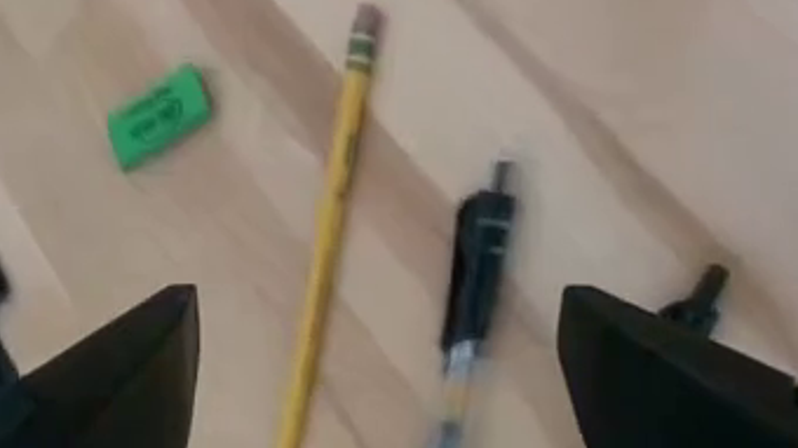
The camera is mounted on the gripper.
[request] Can I get the width of the green eraser at (x=167, y=111)? Measure in meters. Digits only.
[reply] 0.021
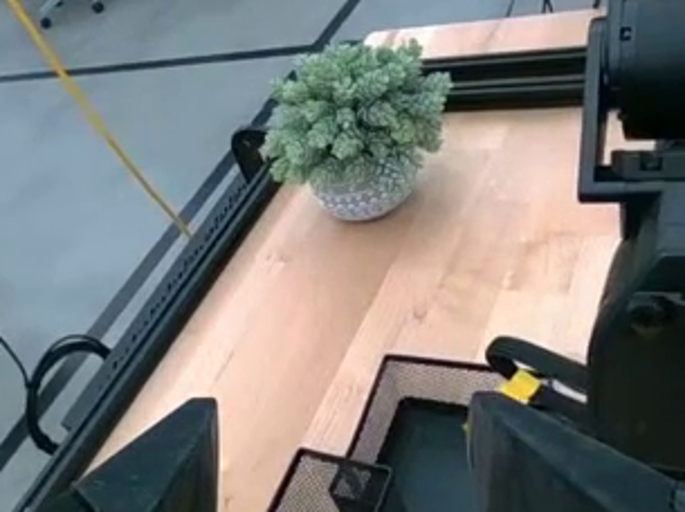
[request] Can I get the width of the green spiky plant at (x=362, y=102)? Measure in meters. Digits only.
[reply] 0.133
